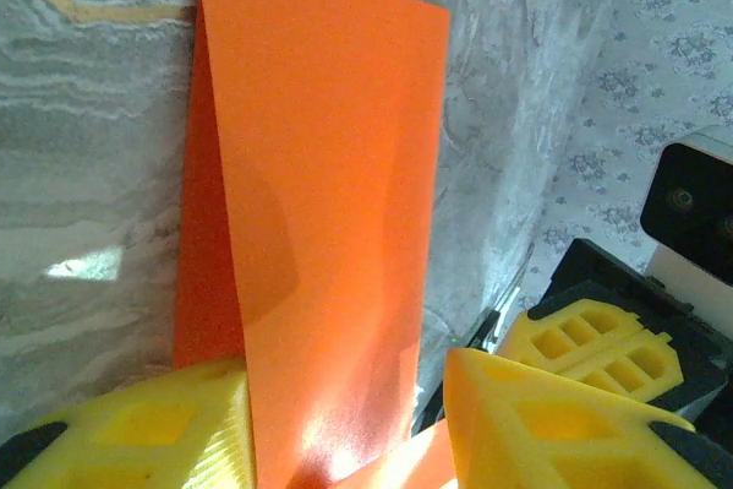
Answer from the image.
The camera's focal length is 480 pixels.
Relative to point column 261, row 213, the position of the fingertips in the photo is lower.
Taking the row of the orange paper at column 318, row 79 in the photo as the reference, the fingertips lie below it.
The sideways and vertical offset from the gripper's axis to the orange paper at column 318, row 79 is 0.7 cm to the left and 5.2 cm up.
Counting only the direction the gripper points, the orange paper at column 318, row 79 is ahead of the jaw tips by 2.4 cm.
